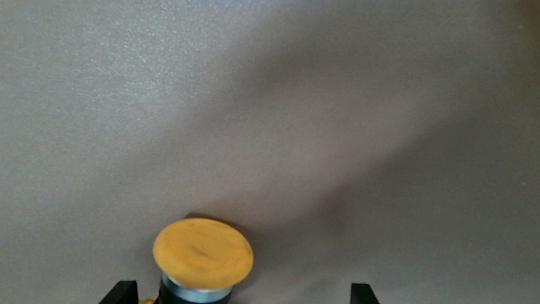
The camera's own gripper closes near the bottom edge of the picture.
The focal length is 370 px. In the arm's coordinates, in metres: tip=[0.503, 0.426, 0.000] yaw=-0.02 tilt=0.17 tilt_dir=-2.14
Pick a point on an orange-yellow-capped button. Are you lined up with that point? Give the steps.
Orange-yellow-capped button: pixel (199, 283)
Going straight down, the gripper lands at: (249, 289)
Offset right in the image ≈ -0.012 m
Offset up in the image ≈ 0.024 m
Image right, in the arm's axes = (cos(yaw), sin(yaw)) = (cos(-0.02), sin(-0.02)) = (1.000, -0.020)
Image up, in the arm's axes = (-sin(yaw), cos(yaw)) = (0.020, 1.000)
Move = offset right × image right + offset up × image up = -0.012 × (1.000, -0.020) + 0.024 × (0.020, 1.000) = (-0.012, 0.024) m
Target = tip + move = (0.503, 0.426) + (-0.012, 0.024) = (0.491, 0.450) m
Length of the move = √((-0.012)² + 0.024²) = 0.027 m
Lined up (within 0.02 m)? 0.027 ≥ 0.02, so no
